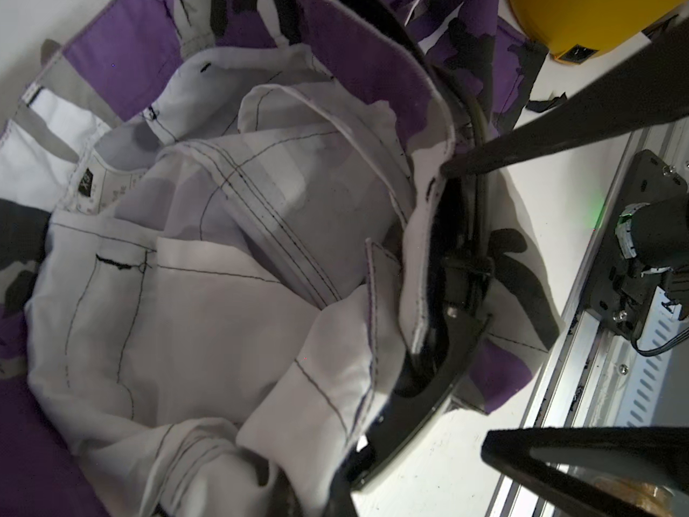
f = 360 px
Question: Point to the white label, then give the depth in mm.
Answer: (117, 189), 189mm

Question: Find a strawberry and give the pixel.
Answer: I can't answer that: there isn't a strawberry in the photo.

